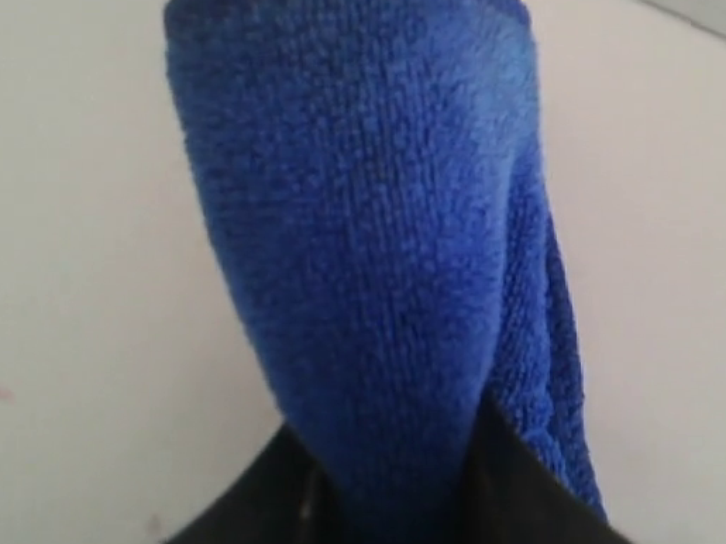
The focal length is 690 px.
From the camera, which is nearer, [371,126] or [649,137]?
[371,126]

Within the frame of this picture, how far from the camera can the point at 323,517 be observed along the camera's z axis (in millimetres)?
81

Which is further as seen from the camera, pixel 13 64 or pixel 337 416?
pixel 13 64

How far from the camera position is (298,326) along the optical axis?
0.080 meters

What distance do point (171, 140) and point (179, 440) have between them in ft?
0.215

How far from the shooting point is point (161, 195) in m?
0.155

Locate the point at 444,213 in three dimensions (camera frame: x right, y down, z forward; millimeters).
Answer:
(9, -7, 78)

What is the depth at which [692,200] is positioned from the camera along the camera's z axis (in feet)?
0.486

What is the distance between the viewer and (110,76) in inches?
6.32

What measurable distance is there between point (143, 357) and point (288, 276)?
0.262 ft

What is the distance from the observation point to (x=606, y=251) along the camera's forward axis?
0.145m

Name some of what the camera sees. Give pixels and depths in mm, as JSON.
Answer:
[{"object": "cloth", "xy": [370, 216], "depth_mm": 76}]

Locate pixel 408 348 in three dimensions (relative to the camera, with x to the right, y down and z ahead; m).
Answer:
(0.005, 0.009, 0.080)

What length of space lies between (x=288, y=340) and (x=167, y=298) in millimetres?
76

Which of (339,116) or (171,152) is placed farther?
(171,152)

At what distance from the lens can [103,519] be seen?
0.142m

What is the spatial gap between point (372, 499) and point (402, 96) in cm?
4.9

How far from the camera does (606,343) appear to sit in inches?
5.56
